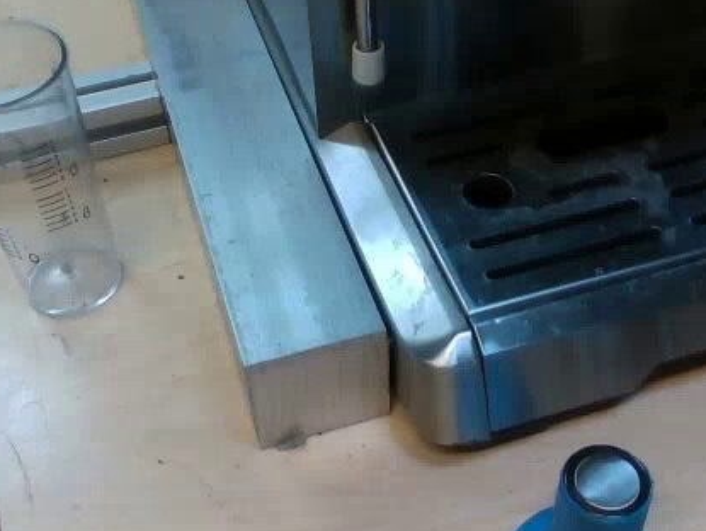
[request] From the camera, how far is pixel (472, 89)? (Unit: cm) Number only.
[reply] 42.8
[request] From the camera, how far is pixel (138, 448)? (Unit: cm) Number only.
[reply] 38.6
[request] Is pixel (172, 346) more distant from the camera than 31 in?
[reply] No.
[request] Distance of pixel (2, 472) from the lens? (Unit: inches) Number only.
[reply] 15.0
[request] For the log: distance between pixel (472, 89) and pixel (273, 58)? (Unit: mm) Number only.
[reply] 96
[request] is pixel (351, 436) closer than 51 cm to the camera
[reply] Yes.
